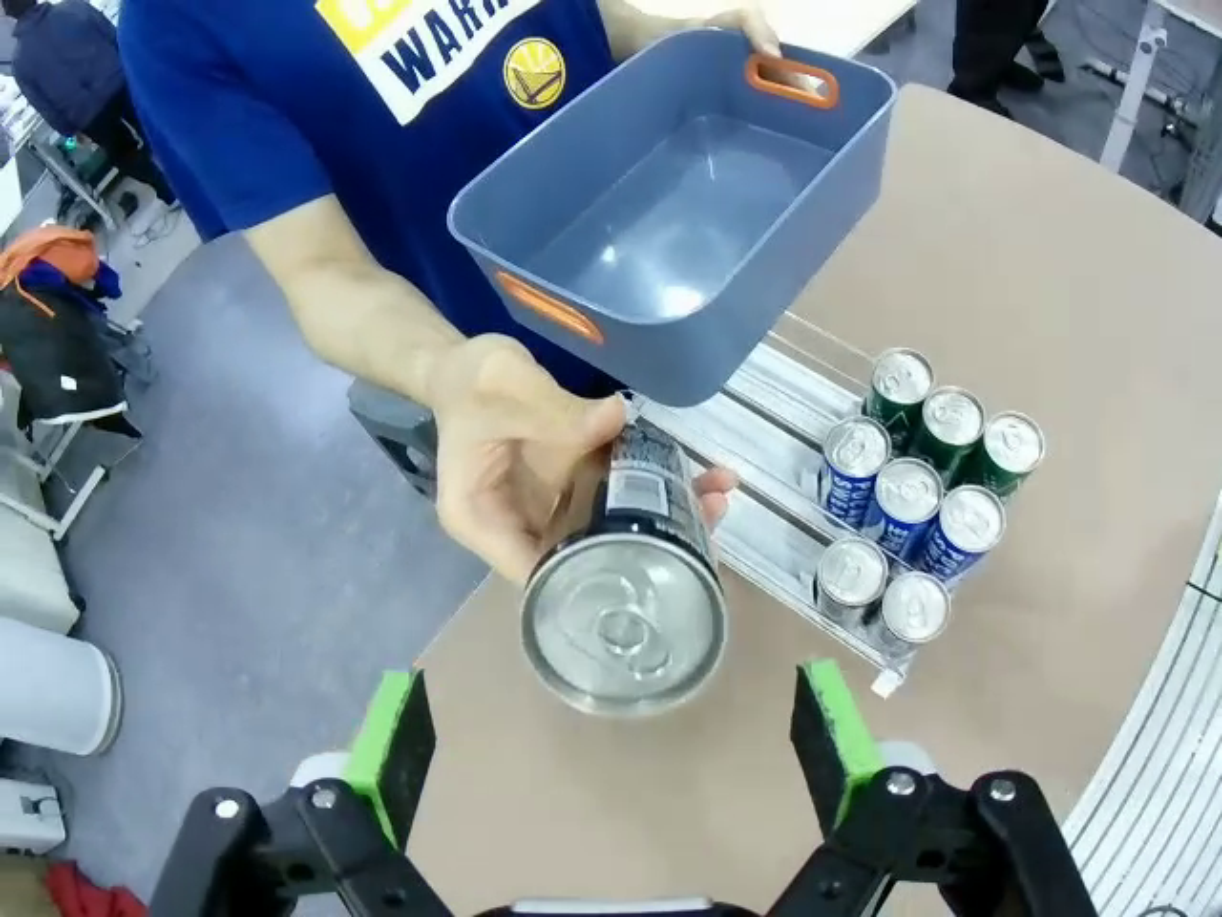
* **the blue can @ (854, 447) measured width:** 4.3 centimeters.
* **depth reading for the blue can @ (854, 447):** 50.6 centimeters.
